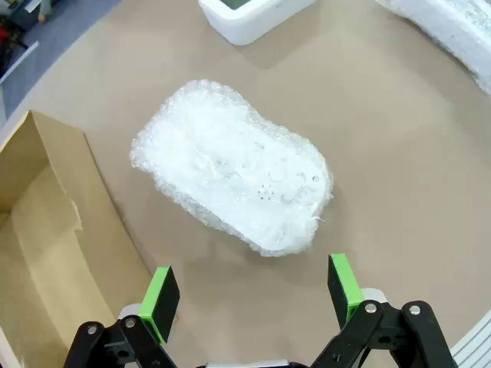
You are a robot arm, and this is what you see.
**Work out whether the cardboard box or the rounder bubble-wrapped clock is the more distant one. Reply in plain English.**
The cardboard box lies farther out.

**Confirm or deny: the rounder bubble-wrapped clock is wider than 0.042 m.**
Yes

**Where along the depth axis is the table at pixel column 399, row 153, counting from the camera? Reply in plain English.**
I'd estimate 0.23 m.

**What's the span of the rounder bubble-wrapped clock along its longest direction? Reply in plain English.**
around 0.15 m

